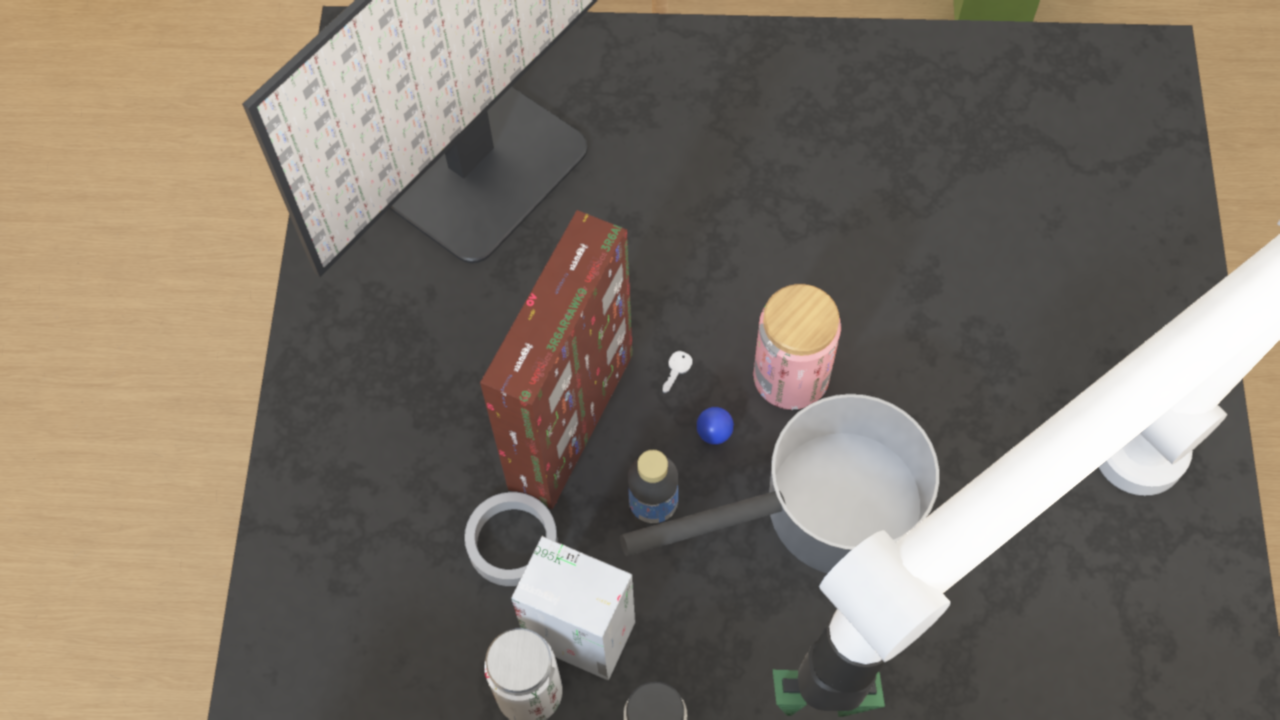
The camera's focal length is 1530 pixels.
<question>What distance is there between the surface at (1128,266) and the pot at (829,483) (metres)?</question>
<answer>~0.45 m.</answer>
<question>I'd like to know the distance between the surface at (293,46) and the jar at (523,675). Use metres.</question>
<answer>~1.69 m.</answer>
<question>Depth check: which is nearer the camera, the surface at (102,635) or the jar at (523,675)?</question>
<answer>The jar at (523,675).</answer>
<question>Quick one: the surface at (293,46) nearer the lens than the surface at (1128,266)? Answer yes or no.</question>
<answer>No.</answer>
<question>I'd like to know the distance between the surface at (88,547) and the surface at (827,503). Use metres.</question>
<answer>~1.30 m.</answer>
